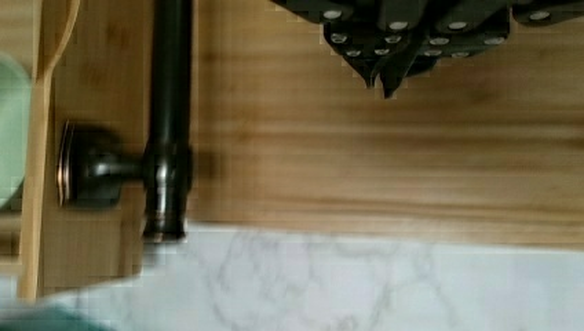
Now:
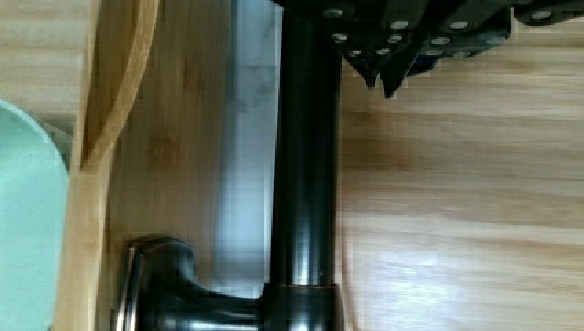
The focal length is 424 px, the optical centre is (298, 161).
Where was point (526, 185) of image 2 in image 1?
[308, 95]
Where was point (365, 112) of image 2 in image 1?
[210, 52]
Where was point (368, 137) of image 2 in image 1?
[211, 69]
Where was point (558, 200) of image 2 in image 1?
[327, 104]
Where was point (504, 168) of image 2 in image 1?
[295, 85]
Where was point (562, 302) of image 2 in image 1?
[327, 170]
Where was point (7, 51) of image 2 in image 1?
out of view
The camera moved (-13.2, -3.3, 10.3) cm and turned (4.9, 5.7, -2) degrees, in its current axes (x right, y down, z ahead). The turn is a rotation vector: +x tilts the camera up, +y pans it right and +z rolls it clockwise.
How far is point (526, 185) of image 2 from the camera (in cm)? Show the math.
Match in image 1: (308, 95)
Lens distortion: small
Without the rotation = (308, 95) rotated by (-4.9, -5.7, 2) degrees = (267, 131)
Shift in x = 267 - 526 = -259 px
Pixels from centre = 267 - 298 = -31 px
Depth = (focal length * move right - pixels from centre * move ahead) / shift = (424 * (-13.2) - (-31) * 10.3) / (-259) = (-5596.8 - (-319.3)) / (-259) = -5277.5 / (-259) = 20.4 cm
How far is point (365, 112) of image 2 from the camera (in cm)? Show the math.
Match in image 1: (210, 52)
Lens distortion: small
Without the rotation = (210, 52) rotated by (-4.9, -5.7, 2) degrees = (170, 84)
Shift in x = 170 - 365 = -195 px
Pixels from centre = 170 - 298 = -128 px
Depth = (focal length * move right - pixels from centre * move ahead) / shift = (424 * (-13.2) - (-128) * 10.3) / (-195) = (-5596.8 - (-1318.4)) / (-195) = -4278.4 / (-195) = 21.9 cm
